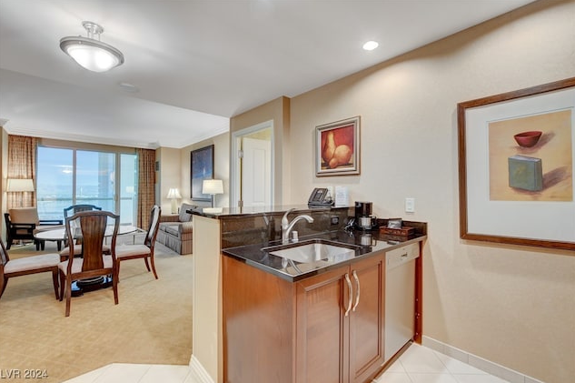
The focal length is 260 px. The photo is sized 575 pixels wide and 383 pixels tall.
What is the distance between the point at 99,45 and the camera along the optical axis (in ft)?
5.68

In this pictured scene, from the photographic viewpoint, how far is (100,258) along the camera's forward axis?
9.28ft

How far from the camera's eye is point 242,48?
6.94 ft

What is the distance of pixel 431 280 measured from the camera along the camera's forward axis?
6.73ft

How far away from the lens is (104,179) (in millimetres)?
7166

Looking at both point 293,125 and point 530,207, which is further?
point 293,125

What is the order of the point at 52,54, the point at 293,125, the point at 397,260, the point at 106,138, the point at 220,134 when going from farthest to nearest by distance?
the point at 106,138 → the point at 220,134 → the point at 293,125 → the point at 52,54 → the point at 397,260

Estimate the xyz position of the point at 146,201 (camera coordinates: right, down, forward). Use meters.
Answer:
(-4.18, 0.30, 7.63)

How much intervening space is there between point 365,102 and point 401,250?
1.42 meters

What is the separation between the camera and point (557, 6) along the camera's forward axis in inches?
60.1

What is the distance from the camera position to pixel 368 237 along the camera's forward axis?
1998mm

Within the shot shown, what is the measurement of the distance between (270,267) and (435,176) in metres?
1.55

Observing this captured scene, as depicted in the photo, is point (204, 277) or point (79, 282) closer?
point (204, 277)

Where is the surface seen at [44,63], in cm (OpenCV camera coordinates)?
(-219, -116, 232)

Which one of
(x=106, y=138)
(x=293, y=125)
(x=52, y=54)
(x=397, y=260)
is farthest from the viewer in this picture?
(x=106, y=138)

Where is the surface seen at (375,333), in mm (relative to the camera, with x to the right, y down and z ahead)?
(551, 886, 1614)

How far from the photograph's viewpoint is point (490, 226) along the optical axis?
1.76 m

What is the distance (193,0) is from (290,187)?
2108mm

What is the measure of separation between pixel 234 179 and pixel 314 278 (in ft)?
9.71

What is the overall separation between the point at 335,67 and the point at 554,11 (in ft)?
4.79

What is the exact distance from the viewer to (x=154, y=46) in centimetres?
207

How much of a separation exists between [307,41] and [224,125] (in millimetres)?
3723
